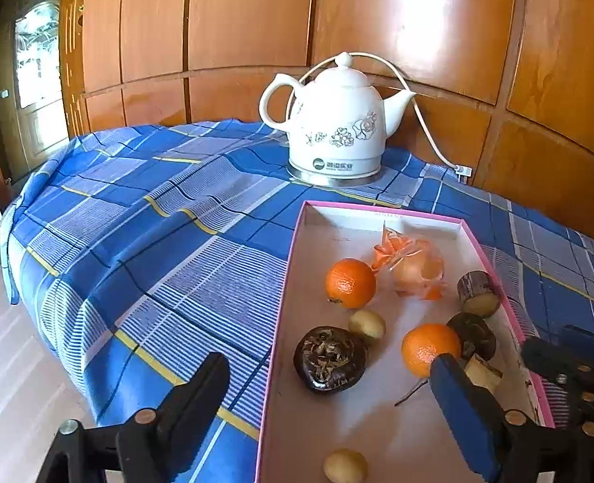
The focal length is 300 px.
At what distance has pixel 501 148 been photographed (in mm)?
436

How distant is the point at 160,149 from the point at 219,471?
24.84 inches

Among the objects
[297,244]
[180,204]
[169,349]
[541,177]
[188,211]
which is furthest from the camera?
[541,177]

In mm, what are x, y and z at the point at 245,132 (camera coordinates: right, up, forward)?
(-122, 253, 648)

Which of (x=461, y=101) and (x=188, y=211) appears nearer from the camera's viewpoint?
(x=188, y=211)

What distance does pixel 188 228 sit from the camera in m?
0.321

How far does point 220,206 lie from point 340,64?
265 mm

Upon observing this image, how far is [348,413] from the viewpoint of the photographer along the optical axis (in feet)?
0.525

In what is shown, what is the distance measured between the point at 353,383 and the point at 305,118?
1.139 feet

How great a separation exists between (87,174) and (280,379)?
2.048ft

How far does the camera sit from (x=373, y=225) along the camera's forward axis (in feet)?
1.056

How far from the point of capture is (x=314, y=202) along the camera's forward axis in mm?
318

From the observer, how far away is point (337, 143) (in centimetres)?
38.6

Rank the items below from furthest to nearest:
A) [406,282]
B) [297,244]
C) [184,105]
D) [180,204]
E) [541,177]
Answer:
[184,105]
[541,177]
[180,204]
[297,244]
[406,282]

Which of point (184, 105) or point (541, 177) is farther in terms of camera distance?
point (184, 105)

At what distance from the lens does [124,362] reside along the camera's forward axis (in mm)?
189

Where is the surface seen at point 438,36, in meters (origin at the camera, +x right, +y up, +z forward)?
(0.235, 0.379, 0.388)

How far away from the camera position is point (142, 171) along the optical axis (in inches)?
19.57

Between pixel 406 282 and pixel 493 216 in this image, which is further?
pixel 493 216

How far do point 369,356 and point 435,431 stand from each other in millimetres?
73

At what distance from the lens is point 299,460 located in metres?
0.135

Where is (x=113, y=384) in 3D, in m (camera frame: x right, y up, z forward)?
(-0.147, -0.104, 0.177)

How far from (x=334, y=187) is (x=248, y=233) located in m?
0.160
